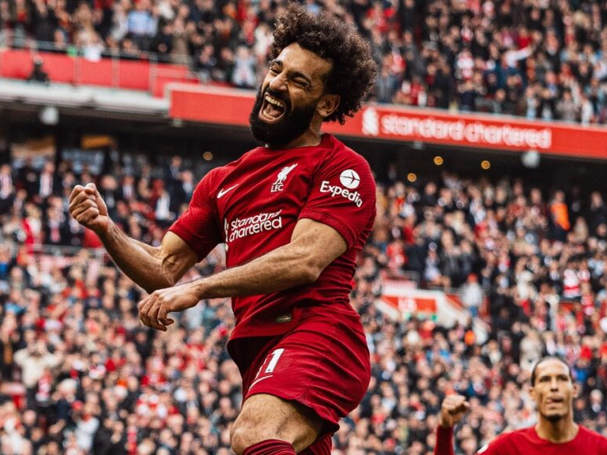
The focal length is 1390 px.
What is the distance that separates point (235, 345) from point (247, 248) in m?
0.40

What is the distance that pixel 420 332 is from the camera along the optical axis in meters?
22.5

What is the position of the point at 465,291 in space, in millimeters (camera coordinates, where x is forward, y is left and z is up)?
(26081, -3034, -1203)

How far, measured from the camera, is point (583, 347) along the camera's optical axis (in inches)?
926

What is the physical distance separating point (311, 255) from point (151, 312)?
0.70m

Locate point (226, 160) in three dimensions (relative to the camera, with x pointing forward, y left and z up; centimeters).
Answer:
(3081, 170, 148)

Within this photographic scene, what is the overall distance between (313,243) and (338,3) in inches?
1004

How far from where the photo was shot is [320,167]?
562 centimetres

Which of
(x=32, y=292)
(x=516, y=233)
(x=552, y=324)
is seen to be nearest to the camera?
(x=32, y=292)

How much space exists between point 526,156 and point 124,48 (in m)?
9.87

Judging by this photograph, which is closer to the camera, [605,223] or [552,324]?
[552,324]

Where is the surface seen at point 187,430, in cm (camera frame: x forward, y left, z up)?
(1747, 145, -255)

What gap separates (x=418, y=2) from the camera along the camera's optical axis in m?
32.1

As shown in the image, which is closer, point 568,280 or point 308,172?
point 308,172

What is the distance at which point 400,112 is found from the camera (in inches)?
1183

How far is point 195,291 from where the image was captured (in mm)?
5160

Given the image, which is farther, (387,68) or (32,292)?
(387,68)

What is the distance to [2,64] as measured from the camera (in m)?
26.9

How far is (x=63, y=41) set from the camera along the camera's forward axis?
26936mm

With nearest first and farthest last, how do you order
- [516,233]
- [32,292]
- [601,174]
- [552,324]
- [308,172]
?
[308,172] < [32,292] < [552,324] < [516,233] < [601,174]

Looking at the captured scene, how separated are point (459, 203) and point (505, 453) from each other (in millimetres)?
21170

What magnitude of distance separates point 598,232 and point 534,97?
3601mm

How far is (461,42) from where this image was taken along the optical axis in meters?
31.2
